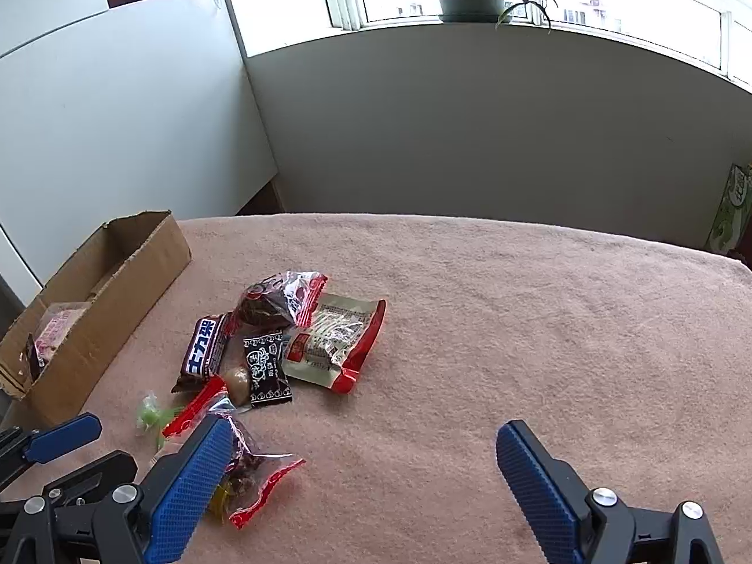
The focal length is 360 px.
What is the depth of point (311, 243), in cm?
34.2
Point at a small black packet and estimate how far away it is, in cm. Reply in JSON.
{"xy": [261, 350], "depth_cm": 23.5}
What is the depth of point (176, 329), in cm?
29.5
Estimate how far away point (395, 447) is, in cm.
19.2
